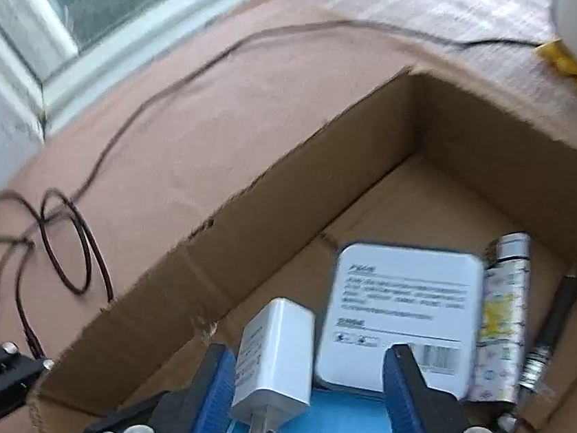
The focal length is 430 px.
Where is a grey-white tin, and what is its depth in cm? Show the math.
Pixel: (401, 311)
Opposite edges: (325, 312), (478, 329)
Apparent span = √((478 − 325)² + (329 − 312)²) = 154 px
Physical span ≈ 6.7 cm
Depth = focal length × physical span ÷ apparent span = 430 × 6.7 ÷ 154 = 18.7 cm
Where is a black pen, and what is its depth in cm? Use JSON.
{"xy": [553, 326], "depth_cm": 16.9}
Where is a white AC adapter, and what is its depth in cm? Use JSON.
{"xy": [275, 354], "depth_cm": 16.4}
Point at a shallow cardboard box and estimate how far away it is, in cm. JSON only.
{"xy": [545, 153], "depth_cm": 17.2}
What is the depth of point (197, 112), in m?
0.324
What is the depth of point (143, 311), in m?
0.185
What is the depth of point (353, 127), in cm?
20.4
